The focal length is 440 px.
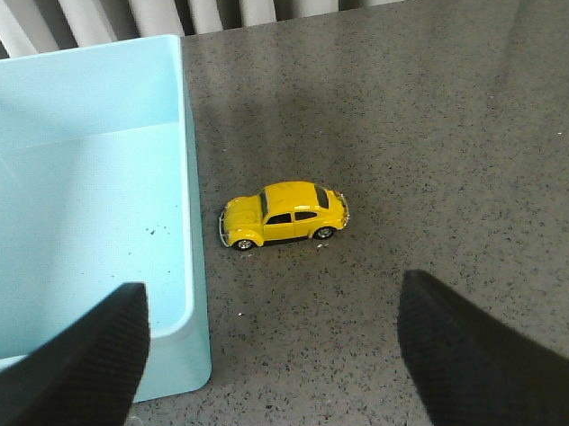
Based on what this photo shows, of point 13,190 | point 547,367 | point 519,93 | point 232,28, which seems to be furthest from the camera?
point 232,28

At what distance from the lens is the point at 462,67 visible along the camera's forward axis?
1.727 ft

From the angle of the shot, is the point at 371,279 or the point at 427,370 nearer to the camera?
the point at 427,370

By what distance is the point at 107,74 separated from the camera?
0.444m

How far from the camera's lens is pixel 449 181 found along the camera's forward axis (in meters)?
0.412

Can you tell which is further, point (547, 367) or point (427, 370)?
point (427, 370)

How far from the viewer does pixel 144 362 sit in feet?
0.349

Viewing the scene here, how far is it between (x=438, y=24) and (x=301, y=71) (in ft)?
0.684

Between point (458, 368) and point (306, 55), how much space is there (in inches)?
21.45

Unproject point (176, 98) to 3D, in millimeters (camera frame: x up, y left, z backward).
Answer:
(125, 117, -478)

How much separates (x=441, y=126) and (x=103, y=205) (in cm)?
35.0

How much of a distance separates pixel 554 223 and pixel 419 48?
0.294 meters

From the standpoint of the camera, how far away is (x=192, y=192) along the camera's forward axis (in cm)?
31.9

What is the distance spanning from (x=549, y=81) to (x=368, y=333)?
38.0 centimetres

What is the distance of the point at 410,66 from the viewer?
53.7 centimetres

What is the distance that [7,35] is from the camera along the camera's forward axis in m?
0.604

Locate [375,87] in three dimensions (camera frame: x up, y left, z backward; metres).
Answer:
(0.148, -0.108, -0.516)

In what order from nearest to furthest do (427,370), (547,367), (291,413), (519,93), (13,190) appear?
1. (547,367)
2. (427,370)
3. (291,413)
4. (13,190)
5. (519,93)

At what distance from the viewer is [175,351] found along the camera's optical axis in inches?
9.55

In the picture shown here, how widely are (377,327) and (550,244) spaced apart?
0.161 meters

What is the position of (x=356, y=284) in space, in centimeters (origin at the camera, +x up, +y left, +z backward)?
(-5.6, -5.7, -35.1)

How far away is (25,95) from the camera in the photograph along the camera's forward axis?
445 millimetres

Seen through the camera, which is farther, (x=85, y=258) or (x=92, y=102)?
(x=92, y=102)
